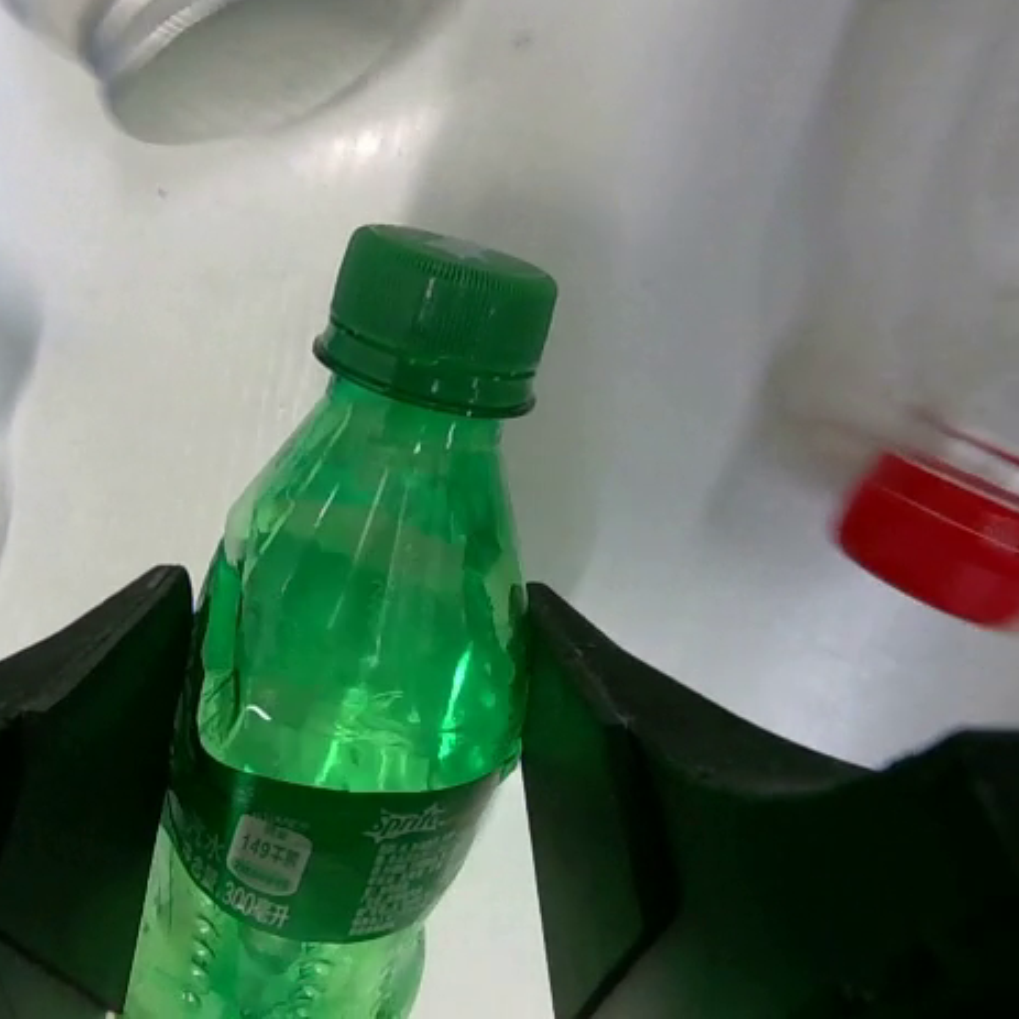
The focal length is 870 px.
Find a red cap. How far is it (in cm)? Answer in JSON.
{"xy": [980, 555], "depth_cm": 12.5}
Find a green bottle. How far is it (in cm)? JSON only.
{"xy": [348, 742], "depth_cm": 11.1}
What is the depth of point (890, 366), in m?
0.161
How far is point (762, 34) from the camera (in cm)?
15.4
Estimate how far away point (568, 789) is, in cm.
9.9
